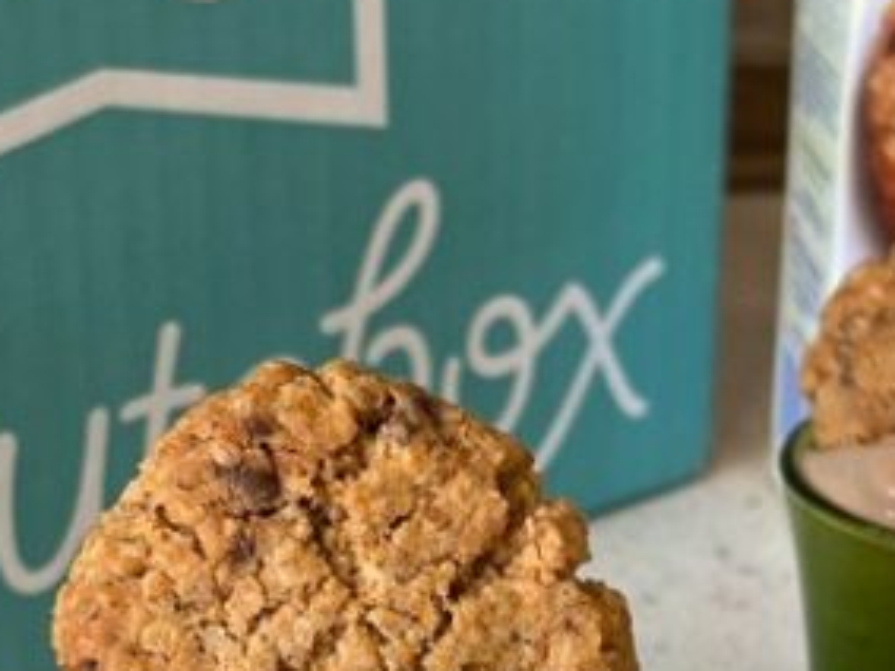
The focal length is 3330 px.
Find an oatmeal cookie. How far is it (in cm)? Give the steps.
Pixel: (333, 596)
Opposite edges: (55, 615), (611, 590)
Apparent span = sqrt((611 - 55)^2 + (615 - 590)^2) = 557 px
Real span ≈ 5.7 cm
Distance = focal length * real span / apparent span = 3330 * 5.7 / 557 = 34.1 cm
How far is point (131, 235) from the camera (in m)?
0.47
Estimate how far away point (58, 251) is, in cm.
46.7
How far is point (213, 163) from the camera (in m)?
0.48
